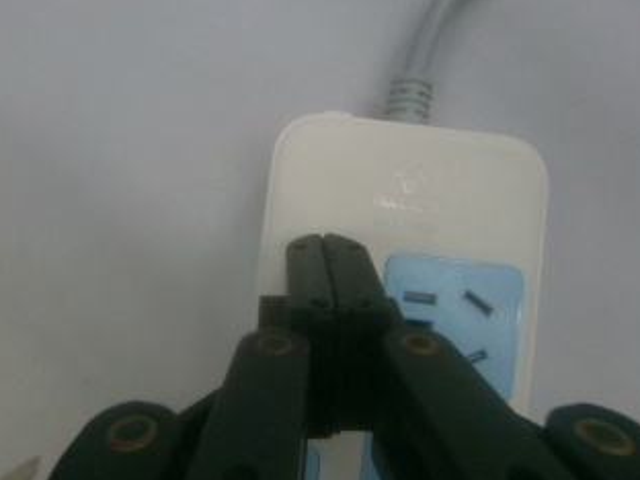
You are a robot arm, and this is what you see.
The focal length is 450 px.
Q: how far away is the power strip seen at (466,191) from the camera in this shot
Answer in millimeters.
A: I'd estimate 117 mm.
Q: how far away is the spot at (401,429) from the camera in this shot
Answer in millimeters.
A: I'd estimate 66 mm.
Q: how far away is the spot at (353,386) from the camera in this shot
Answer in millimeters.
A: I'd estimate 79 mm.
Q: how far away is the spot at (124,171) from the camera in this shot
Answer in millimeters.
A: I'd estimate 139 mm.
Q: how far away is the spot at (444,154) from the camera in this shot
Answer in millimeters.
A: I'd estimate 118 mm.
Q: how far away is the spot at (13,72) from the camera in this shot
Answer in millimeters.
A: I'd estimate 138 mm.
